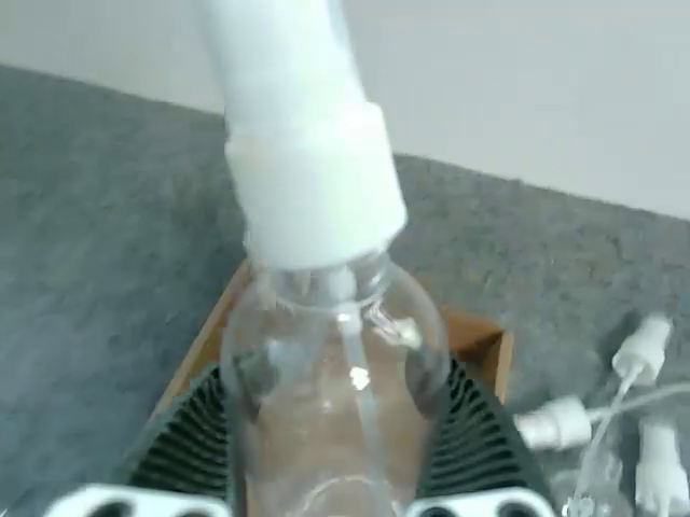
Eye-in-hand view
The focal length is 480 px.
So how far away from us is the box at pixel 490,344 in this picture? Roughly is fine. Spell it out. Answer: twenty-six centimetres
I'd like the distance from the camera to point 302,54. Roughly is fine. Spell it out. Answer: seven centimetres
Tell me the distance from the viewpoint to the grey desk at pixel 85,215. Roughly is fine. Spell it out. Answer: thirty-five centimetres
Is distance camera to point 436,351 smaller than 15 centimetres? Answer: yes
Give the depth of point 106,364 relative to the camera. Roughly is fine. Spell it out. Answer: twenty-eight centimetres
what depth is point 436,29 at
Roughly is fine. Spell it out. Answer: thirty-one centimetres
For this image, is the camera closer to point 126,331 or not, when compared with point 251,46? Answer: no
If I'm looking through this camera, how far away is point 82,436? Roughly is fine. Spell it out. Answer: twenty-six centimetres
